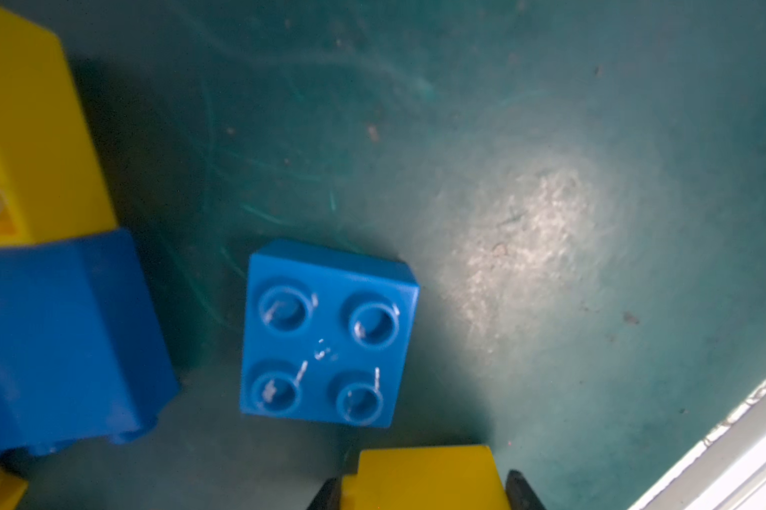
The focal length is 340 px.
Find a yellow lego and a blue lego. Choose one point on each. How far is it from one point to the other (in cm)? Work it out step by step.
Yellow lego: at (26, 183), depth ≈ 5.2 cm
Blue lego: at (330, 306), depth ≈ 6.8 cm
Offset across the image ≈ 4.6 cm
Depth offset = 6.8 - 5.2 = 1.6 cm
Distance = √(offset across the image² + depth offset²) = √(4.6² + 1.6²) = 4.9 cm
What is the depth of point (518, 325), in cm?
9.5
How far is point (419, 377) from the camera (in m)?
0.095
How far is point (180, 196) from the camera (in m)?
0.074
